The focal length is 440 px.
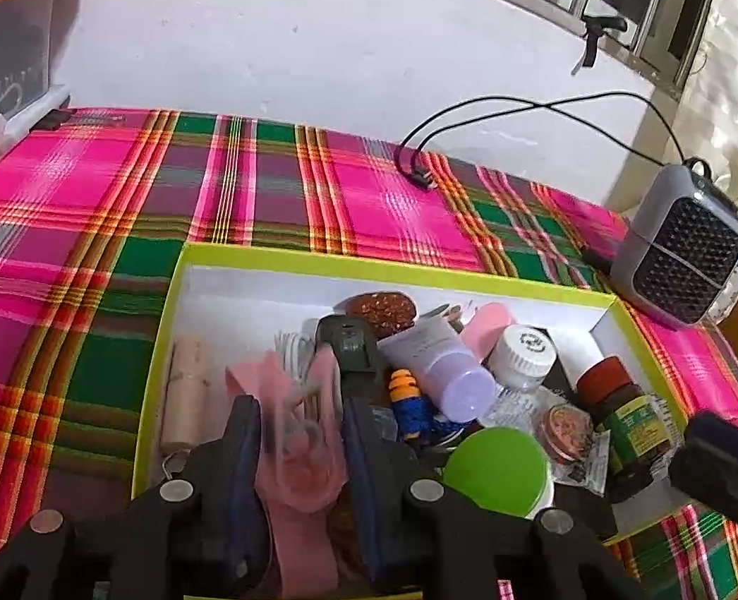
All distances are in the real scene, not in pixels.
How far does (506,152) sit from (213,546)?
0.636 m

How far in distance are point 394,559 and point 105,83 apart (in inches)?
22.31

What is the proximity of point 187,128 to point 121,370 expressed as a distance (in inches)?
10.73

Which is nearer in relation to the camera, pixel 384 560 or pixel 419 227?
pixel 384 560

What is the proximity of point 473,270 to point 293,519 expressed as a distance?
8.86 inches

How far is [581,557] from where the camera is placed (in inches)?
2.39

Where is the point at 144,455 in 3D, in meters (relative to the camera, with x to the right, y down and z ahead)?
(-0.069, 0.050, 0.116)

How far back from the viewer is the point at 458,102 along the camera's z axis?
1.740 ft

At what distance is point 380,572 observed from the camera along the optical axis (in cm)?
6.7

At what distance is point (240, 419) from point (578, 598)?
0.289 ft

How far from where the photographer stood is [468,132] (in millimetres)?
564

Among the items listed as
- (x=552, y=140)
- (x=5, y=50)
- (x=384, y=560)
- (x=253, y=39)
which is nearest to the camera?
(x=384, y=560)

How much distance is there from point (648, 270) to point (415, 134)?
35.2 cm

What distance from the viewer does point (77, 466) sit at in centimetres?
12.8

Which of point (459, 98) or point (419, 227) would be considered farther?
point (459, 98)

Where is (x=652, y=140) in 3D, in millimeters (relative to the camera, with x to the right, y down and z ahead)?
(513, -271, 608)

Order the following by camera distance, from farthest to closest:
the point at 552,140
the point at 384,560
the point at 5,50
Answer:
the point at 552,140 → the point at 5,50 → the point at 384,560

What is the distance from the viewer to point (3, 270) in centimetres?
17.4

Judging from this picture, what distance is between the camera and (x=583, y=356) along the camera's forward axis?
0.268m

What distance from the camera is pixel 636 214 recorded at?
322mm

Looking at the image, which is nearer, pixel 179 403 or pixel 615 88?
pixel 179 403

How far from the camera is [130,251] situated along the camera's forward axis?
0.712 feet

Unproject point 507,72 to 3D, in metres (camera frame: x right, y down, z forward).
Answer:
(0.199, -0.304, 0.511)
